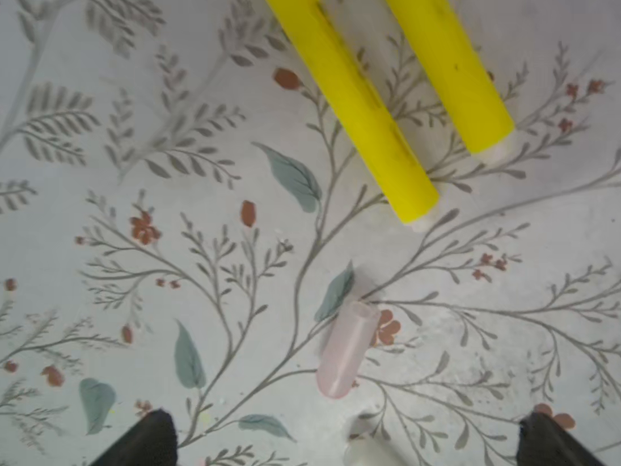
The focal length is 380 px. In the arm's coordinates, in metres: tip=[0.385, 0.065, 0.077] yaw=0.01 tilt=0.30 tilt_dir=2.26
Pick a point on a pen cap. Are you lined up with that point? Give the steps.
Pen cap: pixel (358, 315)
Going straight down, the gripper lands at: (371, 327)
Error right in the picture ~ -0.005 m
Error up in the picture ~ 0.004 m
Picture right, in the arm's axes = (cos(yaw), sin(yaw)) = (cos(0.01), sin(0.01)) = (1.000, 0.010)
Picture up, in the arm's axes = (-sin(yaw), cos(yaw)) = (-0.010, 1.000)
Move = error right * picture right + error up * picture up = -0.005 * (1.000, 0.010) + 0.004 * (-0.010, 1.000) = (-0.005, 0.004) m
Goal = tip + move = (0.385, 0.065) + (-0.005, 0.004) = (0.380, 0.069) m
Length of the move = sqrt((-0.005)**2 + 0.004**2) = 0.006 m
Lined up (within 0.02 m)? 0.006 < 0.02, so yes
